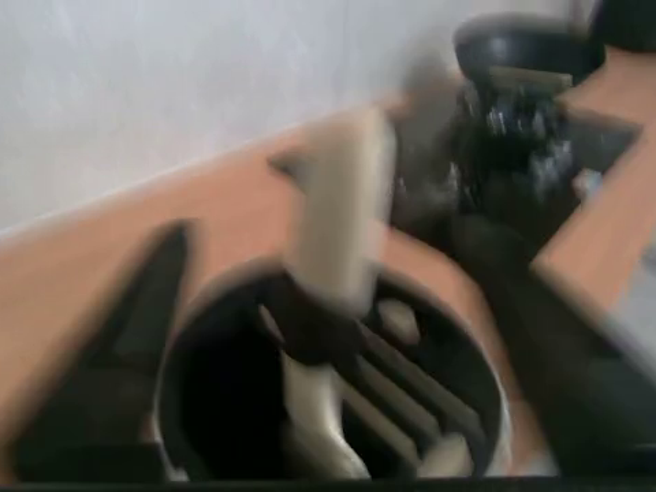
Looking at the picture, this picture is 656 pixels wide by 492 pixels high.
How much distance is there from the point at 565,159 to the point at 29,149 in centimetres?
81.0

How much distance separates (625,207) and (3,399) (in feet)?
2.667

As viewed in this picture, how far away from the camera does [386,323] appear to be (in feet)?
0.675

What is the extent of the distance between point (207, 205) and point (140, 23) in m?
0.268

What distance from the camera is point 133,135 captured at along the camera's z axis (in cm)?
65.3

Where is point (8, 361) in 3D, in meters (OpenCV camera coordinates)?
(-0.307, 0.111, 0.399)

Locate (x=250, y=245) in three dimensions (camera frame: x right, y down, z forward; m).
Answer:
(-0.108, -0.001, 0.612)

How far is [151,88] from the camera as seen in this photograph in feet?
2.100

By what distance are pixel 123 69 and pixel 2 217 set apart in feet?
0.850

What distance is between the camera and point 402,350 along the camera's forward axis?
19.5cm

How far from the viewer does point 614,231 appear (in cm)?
62.5

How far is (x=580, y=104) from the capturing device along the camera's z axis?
945 mm

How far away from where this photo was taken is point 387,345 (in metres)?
0.197

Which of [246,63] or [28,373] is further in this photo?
[246,63]

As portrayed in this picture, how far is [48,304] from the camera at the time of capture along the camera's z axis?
468mm

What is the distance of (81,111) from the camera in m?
0.574

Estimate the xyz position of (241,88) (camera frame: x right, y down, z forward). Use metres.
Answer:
(-0.153, -0.277, 0.771)

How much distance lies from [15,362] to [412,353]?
399 millimetres

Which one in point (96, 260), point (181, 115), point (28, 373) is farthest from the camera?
point (181, 115)

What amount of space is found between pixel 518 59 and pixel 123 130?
79.0 cm

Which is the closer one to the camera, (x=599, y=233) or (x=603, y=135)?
(x=599, y=233)

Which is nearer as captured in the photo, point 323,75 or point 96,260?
point 96,260

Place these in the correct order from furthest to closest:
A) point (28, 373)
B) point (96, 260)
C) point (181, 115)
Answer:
point (181, 115)
point (96, 260)
point (28, 373)
